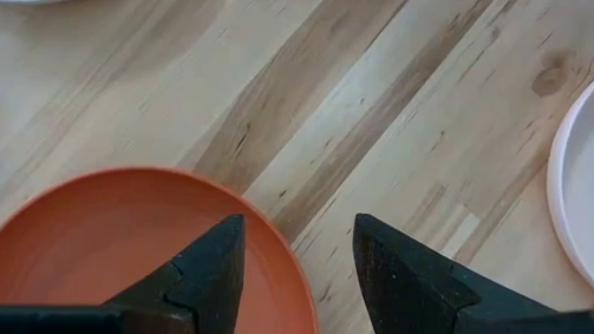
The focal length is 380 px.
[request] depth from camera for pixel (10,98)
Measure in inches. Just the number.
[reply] 8.8
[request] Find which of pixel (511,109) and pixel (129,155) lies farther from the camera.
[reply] pixel (511,109)
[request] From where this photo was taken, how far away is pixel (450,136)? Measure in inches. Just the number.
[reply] 10.4
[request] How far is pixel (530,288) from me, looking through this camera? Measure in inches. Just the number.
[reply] 10.5
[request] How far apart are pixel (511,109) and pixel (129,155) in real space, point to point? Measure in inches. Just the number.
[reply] 10.1
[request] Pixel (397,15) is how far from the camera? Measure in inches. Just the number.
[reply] 10.4
